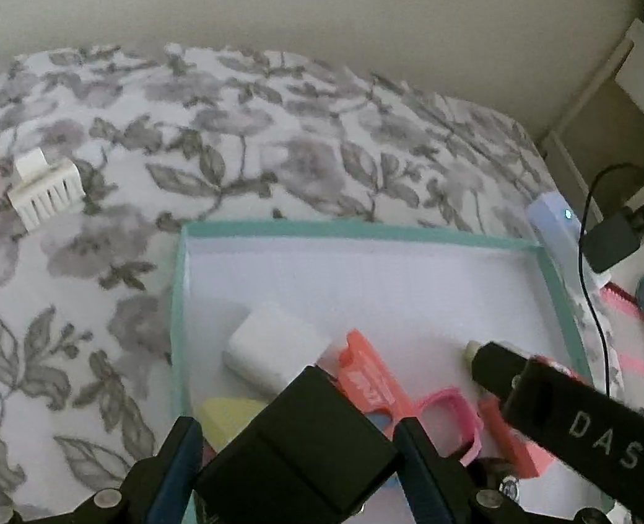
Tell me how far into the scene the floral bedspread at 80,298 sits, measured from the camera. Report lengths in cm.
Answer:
Depth: 19.6 centimeters.
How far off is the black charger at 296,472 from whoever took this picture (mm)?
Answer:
89 millimeters.
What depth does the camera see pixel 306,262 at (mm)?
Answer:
246 millimeters or so.
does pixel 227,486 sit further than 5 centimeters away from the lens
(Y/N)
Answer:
Y
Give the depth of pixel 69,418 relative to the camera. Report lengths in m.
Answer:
I'd estimate 0.158 meters.
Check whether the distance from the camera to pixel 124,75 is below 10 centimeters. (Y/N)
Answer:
N
